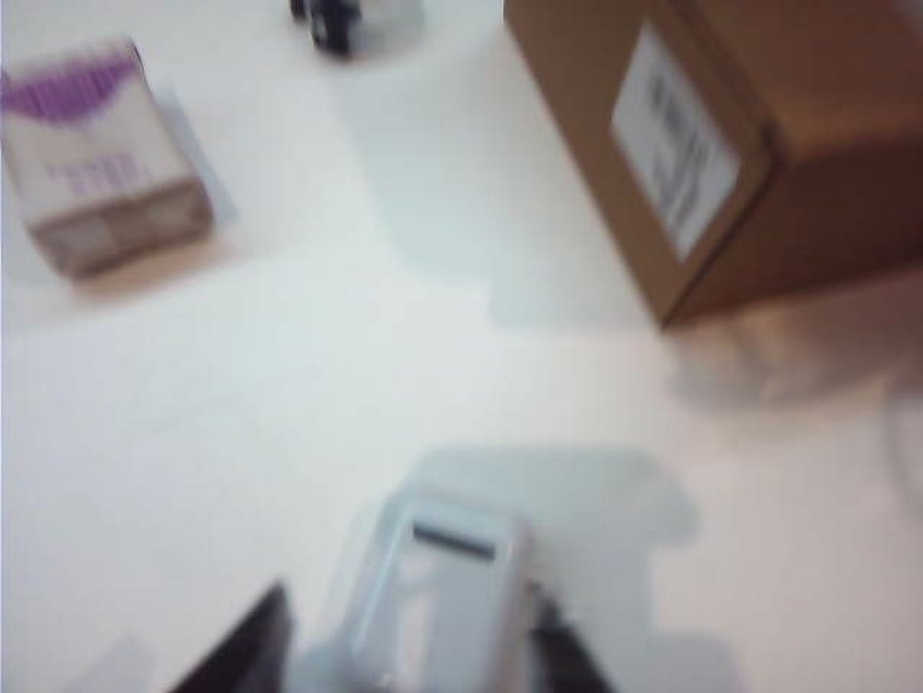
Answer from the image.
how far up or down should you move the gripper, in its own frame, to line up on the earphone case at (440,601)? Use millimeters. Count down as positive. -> 55
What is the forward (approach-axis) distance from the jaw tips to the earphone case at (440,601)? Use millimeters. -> 48
